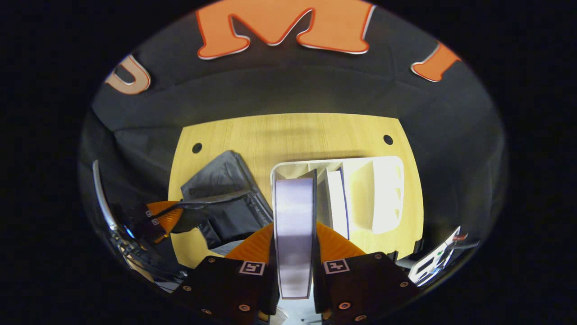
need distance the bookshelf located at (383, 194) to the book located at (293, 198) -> about 33.5 cm
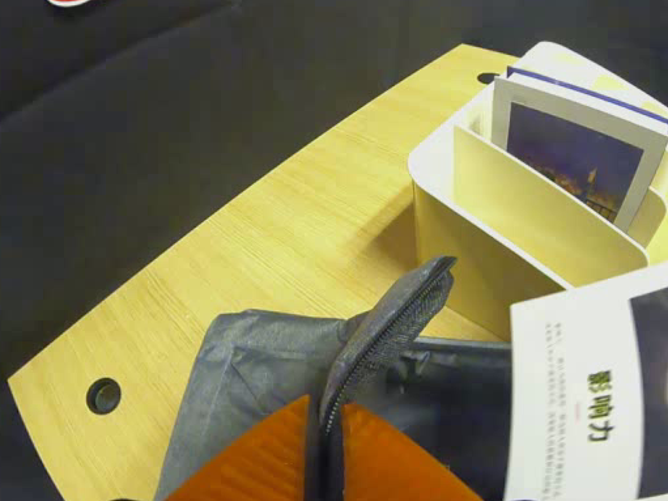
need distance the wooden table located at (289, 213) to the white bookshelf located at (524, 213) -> about 32.5 cm
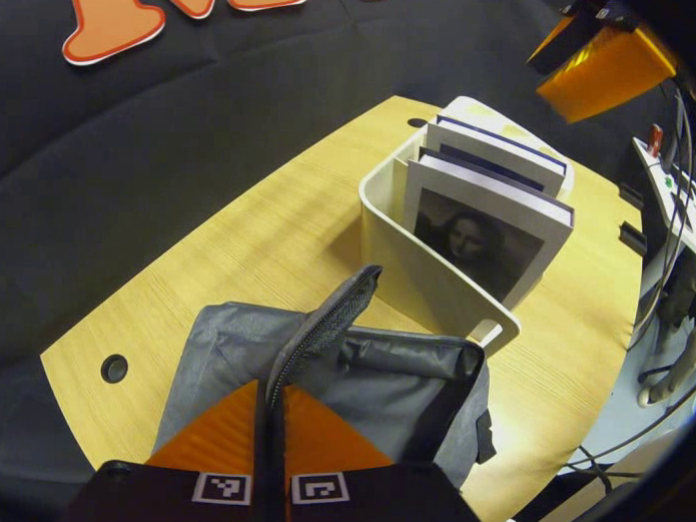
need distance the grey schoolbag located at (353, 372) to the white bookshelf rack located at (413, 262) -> about 16.9 cm
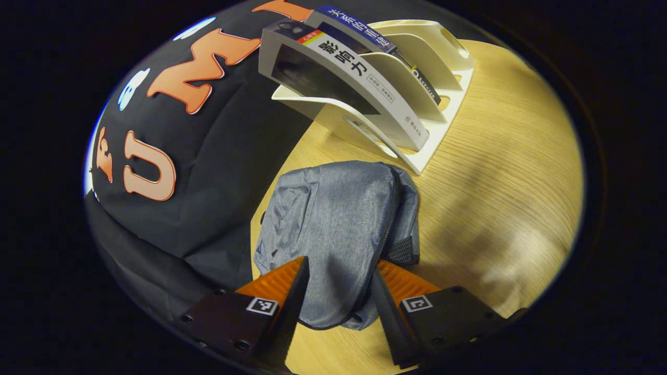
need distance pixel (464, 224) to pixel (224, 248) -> about 95.1 cm
